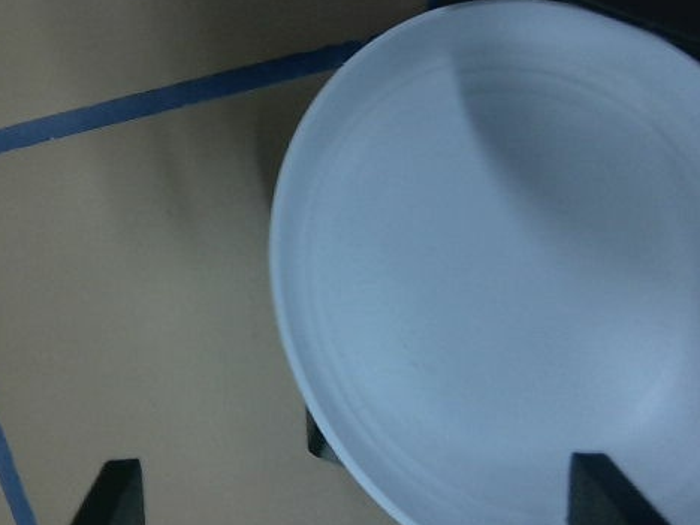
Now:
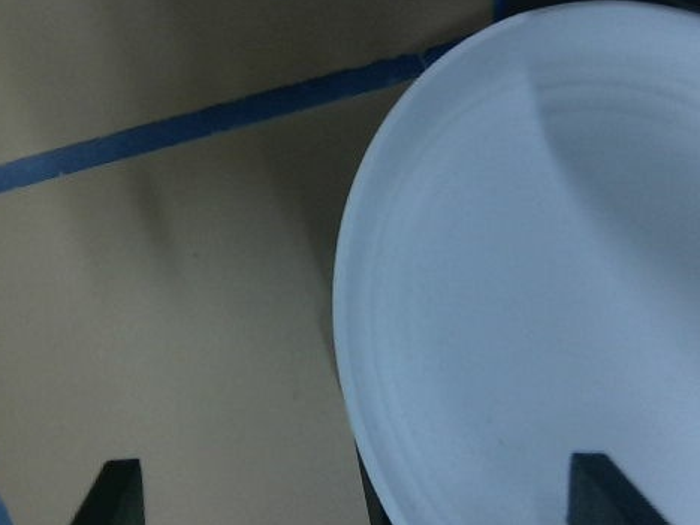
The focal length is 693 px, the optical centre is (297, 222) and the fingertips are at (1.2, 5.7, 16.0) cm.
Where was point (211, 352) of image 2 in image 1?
[182, 298]
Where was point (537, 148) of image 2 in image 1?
[459, 124]
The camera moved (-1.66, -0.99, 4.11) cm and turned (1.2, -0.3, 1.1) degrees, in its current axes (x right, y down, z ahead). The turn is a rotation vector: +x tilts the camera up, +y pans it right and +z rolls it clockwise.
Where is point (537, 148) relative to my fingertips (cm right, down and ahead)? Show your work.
In image 1: (459, 124)
Lens distortion: small
Without the rotation = (459, 124) rotated by (-1.2, 0.3, -1.1) degrees = (461, 136)
Disparity in x = 461 - 537 = -76 px
Pixels from centre = 461 - 297 = 164 px
Depth = (focal length × move right - pixels from centre × move ahead) / disparity = (693 × (-1.66) - 164 × 4.11) / (-76) = (-1150.38 - 674.04) / (-76) = -1824.42 / (-76) = 24.0 cm
Right of the camera = (x - centre x) × depth / focal length = (537 - 297) × 24.0 / 693 = 8.3 cm
Down from the camera = (y - centre y) × depth / focal length = (148 - 222) × 24.0 / 693 = -2.6 cm
Offset = (right, down, depth) - fingertips = (8.3, -2.6, 24.0) - (1.2, 5.7, 16.0) = (7.1, -8.3, 8.0) cm
Would closing now pinch that exact spot? no
